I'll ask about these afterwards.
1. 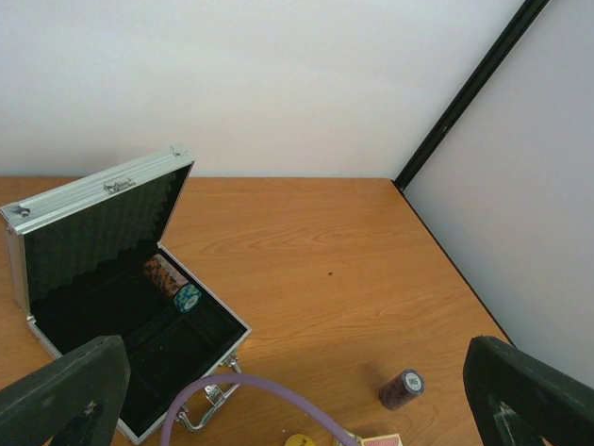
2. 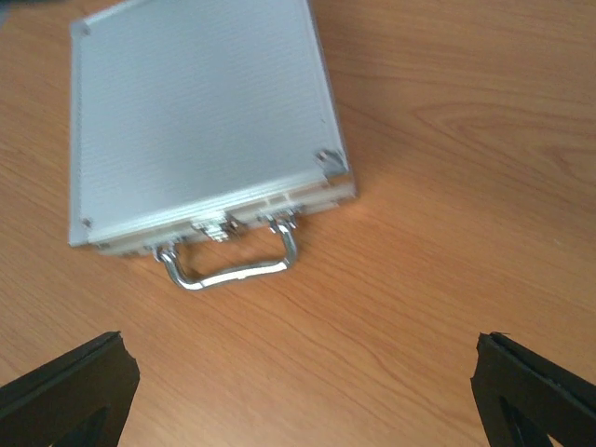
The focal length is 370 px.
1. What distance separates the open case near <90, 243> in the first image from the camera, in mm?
447 mm
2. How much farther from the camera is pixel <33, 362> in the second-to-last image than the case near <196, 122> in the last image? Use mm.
194 mm
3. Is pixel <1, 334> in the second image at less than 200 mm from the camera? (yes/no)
no
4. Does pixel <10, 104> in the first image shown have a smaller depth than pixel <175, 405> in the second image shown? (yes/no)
no
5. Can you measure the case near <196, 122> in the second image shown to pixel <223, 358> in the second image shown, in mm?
175 mm
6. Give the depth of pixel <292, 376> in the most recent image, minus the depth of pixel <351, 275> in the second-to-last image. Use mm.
-493 mm
